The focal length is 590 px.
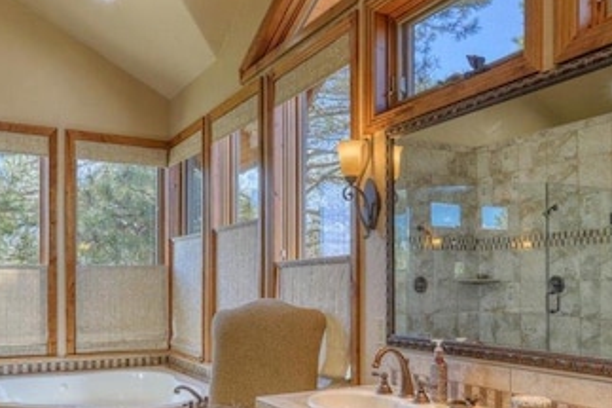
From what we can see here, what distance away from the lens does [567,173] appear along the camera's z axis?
182 centimetres

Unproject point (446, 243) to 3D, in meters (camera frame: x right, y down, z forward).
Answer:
(0.52, 0.16, 2.22)

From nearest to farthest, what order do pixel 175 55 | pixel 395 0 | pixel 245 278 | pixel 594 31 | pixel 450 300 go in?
pixel 594 31 → pixel 450 300 → pixel 395 0 → pixel 245 278 → pixel 175 55

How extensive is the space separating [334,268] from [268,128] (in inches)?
41.4

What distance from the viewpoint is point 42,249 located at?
441cm

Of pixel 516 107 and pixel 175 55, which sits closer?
pixel 516 107

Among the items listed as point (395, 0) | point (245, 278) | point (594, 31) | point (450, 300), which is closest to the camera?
point (594, 31)

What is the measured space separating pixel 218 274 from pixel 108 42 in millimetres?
1956

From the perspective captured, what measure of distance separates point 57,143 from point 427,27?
10.3 feet

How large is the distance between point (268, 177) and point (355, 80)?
0.98 meters

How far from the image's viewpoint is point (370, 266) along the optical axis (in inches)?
101

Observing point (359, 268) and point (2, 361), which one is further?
point (2, 361)

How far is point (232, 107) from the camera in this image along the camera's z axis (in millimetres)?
3931

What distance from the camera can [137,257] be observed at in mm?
4808

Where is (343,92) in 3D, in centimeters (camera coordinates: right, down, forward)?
(18, -54, 305)

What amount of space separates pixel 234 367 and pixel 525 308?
4.65 feet

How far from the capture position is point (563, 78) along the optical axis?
71.8 inches

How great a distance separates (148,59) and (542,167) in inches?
134

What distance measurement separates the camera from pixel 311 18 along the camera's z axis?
3.28 meters

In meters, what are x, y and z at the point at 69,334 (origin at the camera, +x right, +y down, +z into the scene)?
(-1.83, 1.01, 4.41)

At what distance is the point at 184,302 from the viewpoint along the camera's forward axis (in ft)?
14.9

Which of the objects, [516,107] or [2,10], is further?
[2,10]

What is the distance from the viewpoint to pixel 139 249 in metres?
4.83
